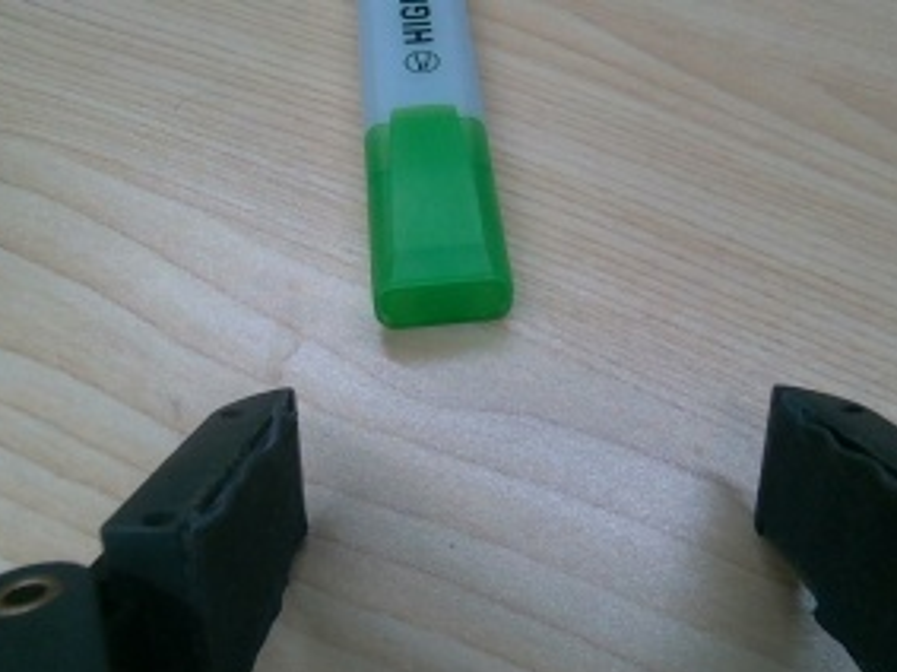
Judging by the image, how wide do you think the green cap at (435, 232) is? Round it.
Probably around 2 cm.

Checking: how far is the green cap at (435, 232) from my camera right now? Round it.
About 12 cm.

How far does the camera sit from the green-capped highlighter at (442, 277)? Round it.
Around 12 cm.

